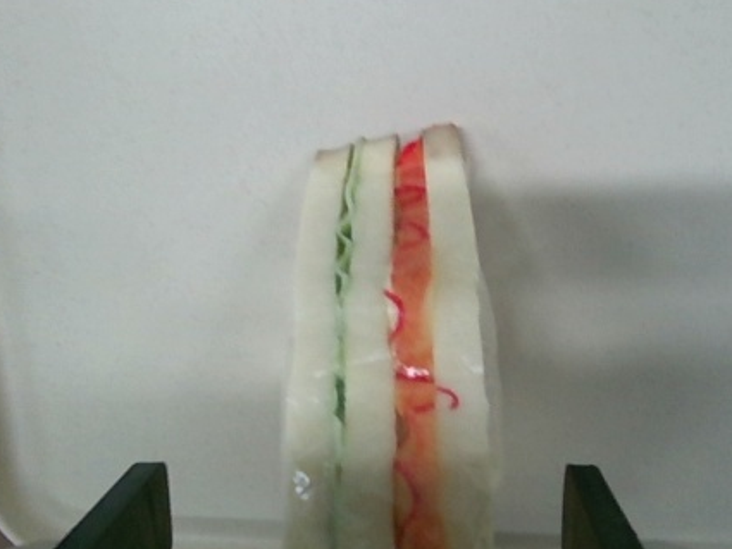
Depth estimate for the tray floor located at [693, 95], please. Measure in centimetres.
about 19.2 centimetres
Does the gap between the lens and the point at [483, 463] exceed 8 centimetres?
yes
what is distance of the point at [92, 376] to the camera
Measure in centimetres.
about 24.9 centimetres
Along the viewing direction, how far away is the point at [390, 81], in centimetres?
about 20.5 centimetres
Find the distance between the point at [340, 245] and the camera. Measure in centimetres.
about 17.4 centimetres
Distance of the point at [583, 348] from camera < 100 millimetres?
no
